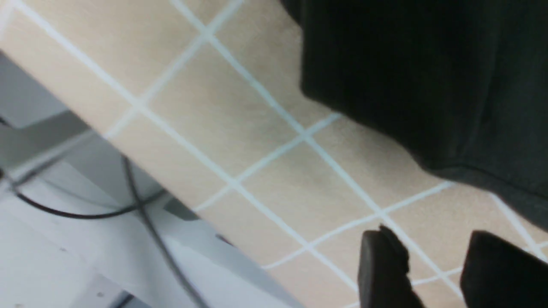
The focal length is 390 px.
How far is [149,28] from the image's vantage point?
0.124 meters

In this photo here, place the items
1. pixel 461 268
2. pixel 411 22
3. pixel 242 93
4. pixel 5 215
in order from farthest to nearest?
pixel 5 215 > pixel 461 268 > pixel 242 93 > pixel 411 22

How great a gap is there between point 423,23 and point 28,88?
0.298 metres

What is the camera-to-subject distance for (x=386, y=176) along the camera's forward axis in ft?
0.473

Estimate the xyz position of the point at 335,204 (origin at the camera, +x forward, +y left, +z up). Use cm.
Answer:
(15.8, -2.2, -1.8)

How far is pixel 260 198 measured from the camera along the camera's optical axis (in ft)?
0.536

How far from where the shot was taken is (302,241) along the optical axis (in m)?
0.176

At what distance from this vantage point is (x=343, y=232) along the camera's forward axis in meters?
0.167

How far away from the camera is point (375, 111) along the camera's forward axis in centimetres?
12.5

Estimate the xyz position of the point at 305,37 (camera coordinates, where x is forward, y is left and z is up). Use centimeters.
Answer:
(11.4, -0.7, 3.6)

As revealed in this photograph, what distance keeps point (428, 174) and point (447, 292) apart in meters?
0.072

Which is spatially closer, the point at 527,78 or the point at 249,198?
the point at 527,78

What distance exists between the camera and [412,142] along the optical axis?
13.1 cm

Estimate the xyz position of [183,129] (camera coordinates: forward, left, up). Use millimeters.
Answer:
(147, 37, 12)

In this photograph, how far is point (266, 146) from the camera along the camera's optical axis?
0.478 ft

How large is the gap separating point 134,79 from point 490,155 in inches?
4.89

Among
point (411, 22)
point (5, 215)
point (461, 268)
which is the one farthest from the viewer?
point (5, 215)

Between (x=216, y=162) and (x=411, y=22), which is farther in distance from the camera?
(x=216, y=162)

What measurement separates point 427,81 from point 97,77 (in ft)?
0.365

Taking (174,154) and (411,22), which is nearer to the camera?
(411,22)

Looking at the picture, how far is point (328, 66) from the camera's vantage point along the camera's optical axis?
0.118m

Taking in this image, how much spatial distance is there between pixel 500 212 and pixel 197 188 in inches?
4.70
